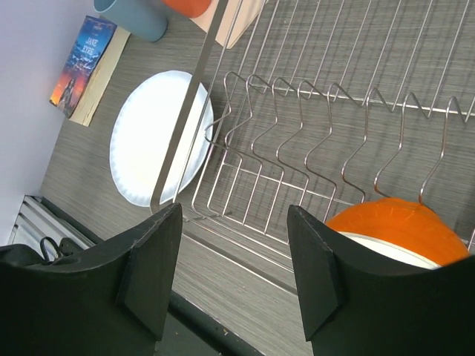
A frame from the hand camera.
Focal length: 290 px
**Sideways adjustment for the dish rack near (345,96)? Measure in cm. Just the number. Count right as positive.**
+12.6

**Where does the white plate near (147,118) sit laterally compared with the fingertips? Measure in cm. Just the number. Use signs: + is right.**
-14.8

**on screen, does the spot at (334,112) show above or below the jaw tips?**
above

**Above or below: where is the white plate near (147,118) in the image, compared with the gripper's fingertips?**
above

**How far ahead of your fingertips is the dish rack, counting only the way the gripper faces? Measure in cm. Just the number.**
20.7

